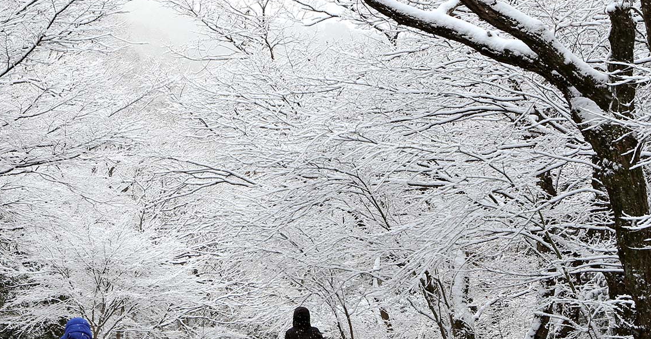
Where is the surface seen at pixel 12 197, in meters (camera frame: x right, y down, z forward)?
(-5.69, 0.51, 18.12)

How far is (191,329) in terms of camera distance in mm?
34531

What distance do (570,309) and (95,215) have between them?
59.9ft

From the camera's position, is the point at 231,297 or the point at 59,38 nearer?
the point at 59,38

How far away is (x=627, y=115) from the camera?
10.2m

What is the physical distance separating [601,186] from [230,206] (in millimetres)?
6473

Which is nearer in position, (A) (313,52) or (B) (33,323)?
(A) (313,52)

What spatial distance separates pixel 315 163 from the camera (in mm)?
12757

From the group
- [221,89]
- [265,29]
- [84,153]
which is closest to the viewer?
[84,153]

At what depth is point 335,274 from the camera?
578 inches

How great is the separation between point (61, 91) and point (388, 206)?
5.07m

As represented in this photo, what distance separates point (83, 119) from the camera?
14.7m

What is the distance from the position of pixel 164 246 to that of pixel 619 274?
18510mm

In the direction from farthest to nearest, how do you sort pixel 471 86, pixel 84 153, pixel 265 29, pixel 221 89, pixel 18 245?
pixel 18 245
pixel 265 29
pixel 221 89
pixel 84 153
pixel 471 86

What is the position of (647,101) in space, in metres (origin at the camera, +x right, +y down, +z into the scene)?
(3.50, -0.75, 11.52)

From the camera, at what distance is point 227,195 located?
17.3 meters

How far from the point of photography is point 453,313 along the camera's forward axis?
1325cm

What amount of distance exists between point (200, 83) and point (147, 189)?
14966 millimetres

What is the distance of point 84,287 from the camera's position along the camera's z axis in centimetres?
2678

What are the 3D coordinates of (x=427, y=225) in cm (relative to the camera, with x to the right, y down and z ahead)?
(115, 64, 1188)

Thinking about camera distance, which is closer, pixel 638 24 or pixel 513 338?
pixel 638 24

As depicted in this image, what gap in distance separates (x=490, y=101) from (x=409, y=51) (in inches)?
49.6

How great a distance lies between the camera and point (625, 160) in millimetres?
10175
